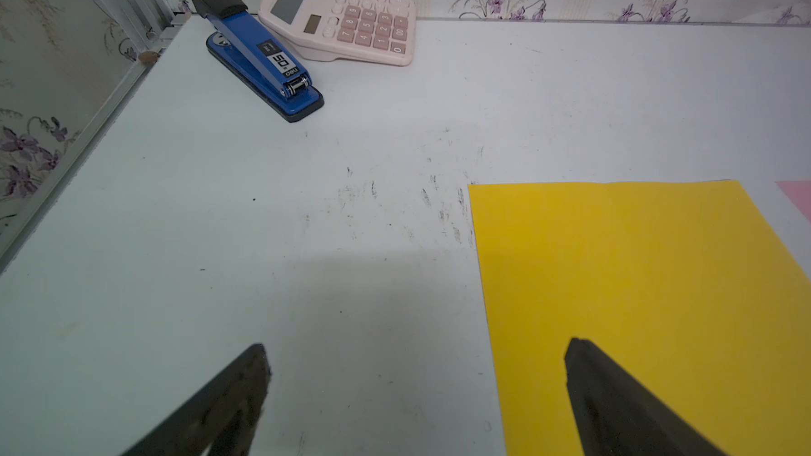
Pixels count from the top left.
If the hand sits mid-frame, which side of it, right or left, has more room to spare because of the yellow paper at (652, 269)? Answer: left
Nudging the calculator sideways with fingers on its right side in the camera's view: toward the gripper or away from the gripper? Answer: away from the gripper
